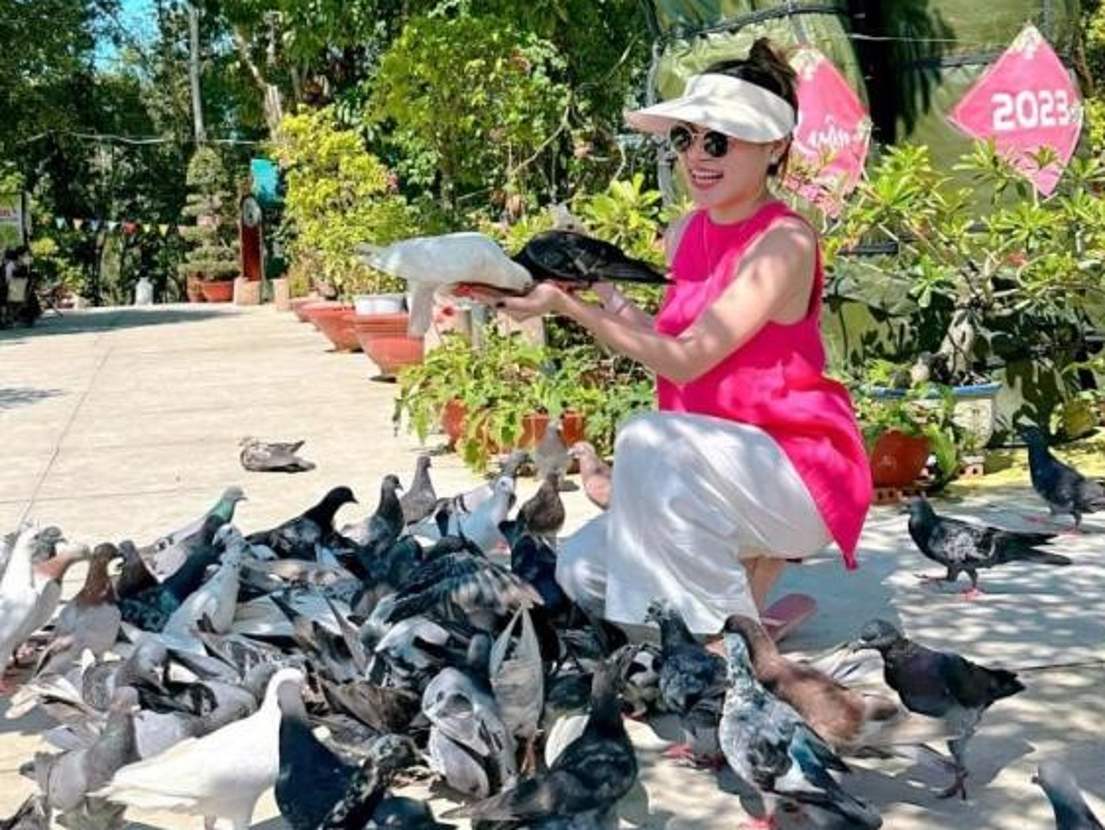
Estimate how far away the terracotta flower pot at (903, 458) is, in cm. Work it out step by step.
Opposite edges: (897, 428), (897, 496)
Actual size ≈ 27.6 cm
Apparent size = 496 − 428 = 68 px
Focal length ≈ 1430 px
Distance from the camera = focal length × actual size / apparent size = 1430 × 27.6 / 68 = 580.4 cm
